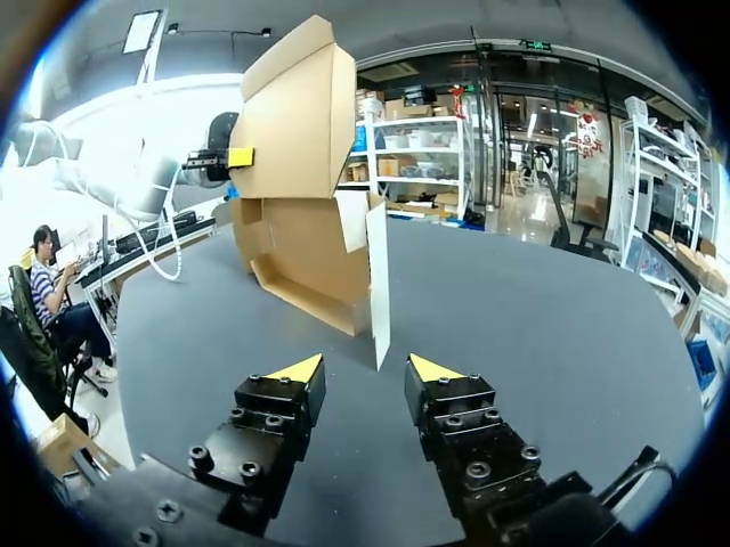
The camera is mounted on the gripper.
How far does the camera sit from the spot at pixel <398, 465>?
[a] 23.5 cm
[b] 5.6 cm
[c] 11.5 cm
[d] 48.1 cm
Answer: [c] 11.5 cm
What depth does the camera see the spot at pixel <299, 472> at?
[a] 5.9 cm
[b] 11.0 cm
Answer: [b] 11.0 cm
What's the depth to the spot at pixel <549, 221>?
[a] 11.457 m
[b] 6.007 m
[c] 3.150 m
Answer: [c] 3.150 m
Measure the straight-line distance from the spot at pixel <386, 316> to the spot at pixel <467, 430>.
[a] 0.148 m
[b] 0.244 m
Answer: [a] 0.148 m
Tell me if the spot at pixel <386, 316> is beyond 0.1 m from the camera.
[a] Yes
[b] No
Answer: [a] Yes
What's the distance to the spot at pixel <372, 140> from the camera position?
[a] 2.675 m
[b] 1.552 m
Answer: [a] 2.675 m
